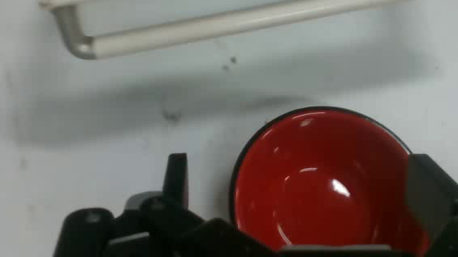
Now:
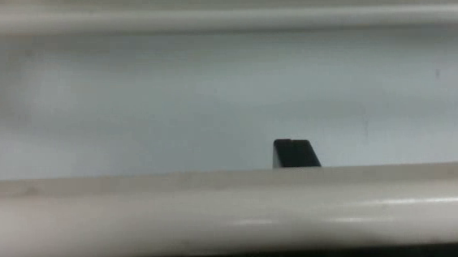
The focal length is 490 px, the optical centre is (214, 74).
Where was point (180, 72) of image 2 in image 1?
out of view
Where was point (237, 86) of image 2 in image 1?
out of view
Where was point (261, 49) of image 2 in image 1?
out of view
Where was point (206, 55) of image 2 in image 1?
out of view
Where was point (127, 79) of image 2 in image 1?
out of view
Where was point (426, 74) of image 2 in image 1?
out of view
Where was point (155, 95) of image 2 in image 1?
out of view
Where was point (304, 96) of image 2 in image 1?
out of view
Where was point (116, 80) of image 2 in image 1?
out of view
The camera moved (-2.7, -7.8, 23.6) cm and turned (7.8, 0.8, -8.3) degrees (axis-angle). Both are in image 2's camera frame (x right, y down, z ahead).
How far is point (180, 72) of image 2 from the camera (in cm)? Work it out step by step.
Match in image 1: out of view, so can't triangulate
Estimated depth ≈ 33.0 cm
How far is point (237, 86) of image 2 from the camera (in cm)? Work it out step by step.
Match in image 1: out of view, so can't triangulate
Estimated depth ≈ 32.7 cm
